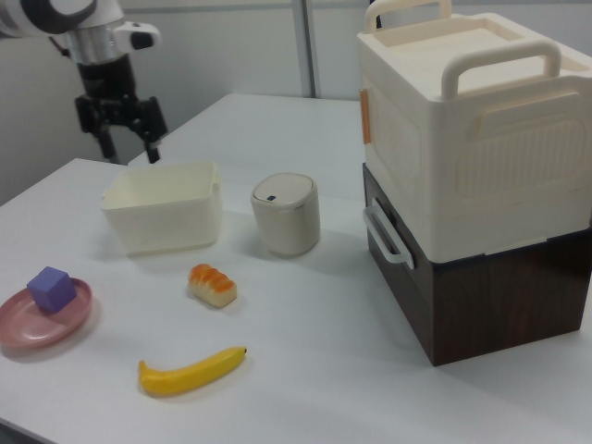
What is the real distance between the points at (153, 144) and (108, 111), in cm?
8.4
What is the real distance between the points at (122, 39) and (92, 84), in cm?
8.1
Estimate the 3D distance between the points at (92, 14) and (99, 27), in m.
0.019
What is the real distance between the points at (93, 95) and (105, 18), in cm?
11.5
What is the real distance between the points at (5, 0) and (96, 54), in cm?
13.9
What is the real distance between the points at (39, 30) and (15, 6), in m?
0.036
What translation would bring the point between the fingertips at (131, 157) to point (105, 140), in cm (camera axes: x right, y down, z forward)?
-4.3, -2.9, 0.1
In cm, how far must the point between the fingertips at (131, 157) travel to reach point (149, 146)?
5.7
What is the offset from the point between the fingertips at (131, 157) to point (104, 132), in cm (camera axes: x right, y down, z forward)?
-4.4, -4.0, -0.3
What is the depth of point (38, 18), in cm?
67.9
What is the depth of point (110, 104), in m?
0.861
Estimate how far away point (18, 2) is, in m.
0.665
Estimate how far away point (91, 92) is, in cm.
82.9
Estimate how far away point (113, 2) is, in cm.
78.7
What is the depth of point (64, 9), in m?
0.693
